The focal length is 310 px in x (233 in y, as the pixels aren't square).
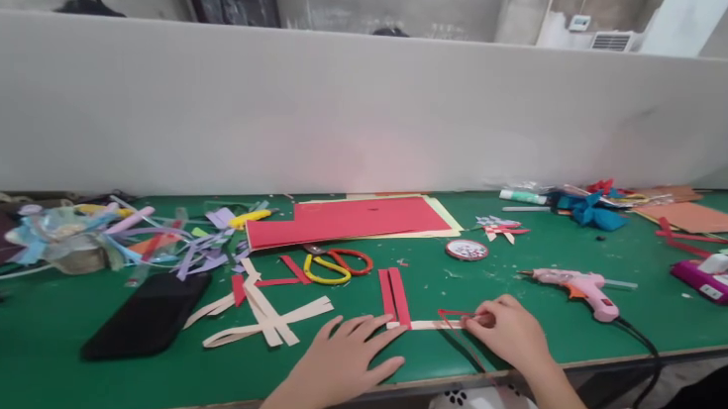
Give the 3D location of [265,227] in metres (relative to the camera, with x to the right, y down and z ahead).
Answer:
(-0.182, 0.061, 0.623)

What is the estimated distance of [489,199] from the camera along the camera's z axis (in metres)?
0.773

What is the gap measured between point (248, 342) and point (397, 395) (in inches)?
7.24

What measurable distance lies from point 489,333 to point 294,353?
0.220 meters

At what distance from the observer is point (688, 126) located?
2.241 feet

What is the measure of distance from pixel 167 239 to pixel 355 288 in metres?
0.362

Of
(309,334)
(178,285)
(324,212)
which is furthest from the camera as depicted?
(324,212)

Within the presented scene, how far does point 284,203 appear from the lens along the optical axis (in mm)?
758

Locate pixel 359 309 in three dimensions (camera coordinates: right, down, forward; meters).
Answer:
(-0.006, 0.180, 0.387)

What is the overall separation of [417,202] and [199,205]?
47.2cm

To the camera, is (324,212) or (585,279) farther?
(324,212)

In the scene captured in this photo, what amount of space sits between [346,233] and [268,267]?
165 mm

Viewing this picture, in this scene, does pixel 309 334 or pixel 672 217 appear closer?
pixel 309 334

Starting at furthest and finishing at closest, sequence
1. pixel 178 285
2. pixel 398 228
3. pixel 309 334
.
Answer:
pixel 398 228 → pixel 178 285 → pixel 309 334

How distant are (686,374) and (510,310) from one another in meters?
1.206

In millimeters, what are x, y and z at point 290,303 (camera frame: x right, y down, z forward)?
(-96, 172, 405)

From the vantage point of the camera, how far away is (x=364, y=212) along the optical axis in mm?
706

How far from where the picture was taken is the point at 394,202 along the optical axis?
0.762 metres

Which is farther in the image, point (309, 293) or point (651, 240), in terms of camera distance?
point (651, 240)

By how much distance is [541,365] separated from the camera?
0.822 ft

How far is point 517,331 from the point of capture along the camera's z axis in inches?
11.33

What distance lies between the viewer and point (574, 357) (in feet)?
0.989

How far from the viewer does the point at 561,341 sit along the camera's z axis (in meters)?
0.325
